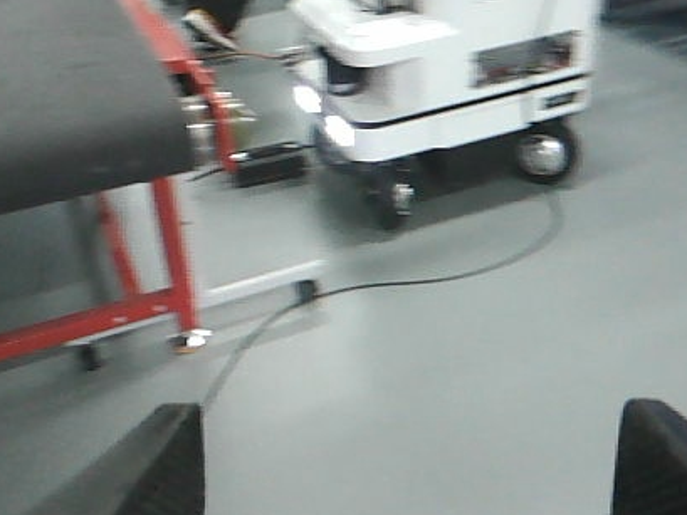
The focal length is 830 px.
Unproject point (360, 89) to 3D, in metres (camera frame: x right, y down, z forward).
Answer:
(0.042, -0.417, 2.059)

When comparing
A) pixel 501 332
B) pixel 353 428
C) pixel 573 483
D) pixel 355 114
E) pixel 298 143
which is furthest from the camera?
pixel 298 143

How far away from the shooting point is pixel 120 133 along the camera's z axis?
0.95 meters

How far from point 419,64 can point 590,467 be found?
1.01 metres

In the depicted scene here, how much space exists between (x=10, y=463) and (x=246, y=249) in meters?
0.79

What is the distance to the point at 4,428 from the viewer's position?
5.579 feet

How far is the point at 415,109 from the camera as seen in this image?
2.02m

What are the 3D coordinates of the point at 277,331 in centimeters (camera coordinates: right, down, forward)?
(-14.5, 16.5, 186.7)

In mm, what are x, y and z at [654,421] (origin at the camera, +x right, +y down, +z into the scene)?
(40, 22, 106)

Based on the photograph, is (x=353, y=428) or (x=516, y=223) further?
(x=516, y=223)

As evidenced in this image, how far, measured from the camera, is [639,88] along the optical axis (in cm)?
288.9

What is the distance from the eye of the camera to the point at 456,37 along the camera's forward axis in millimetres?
1954

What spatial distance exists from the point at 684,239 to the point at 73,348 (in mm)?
1481

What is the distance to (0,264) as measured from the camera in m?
2.22

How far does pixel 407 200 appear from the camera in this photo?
2.17 m

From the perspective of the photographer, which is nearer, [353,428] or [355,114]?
[353,428]

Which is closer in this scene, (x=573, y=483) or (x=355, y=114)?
(x=573, y=483)

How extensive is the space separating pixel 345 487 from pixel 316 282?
608 mm

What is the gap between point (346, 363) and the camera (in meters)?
1.75

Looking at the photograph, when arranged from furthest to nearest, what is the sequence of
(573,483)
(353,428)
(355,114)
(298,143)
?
(298,143)
(355,114)
(353,428)
(573,483)

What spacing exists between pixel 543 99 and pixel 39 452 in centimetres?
145.4

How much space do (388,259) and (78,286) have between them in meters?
0.76

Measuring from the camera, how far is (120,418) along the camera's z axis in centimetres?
168.4
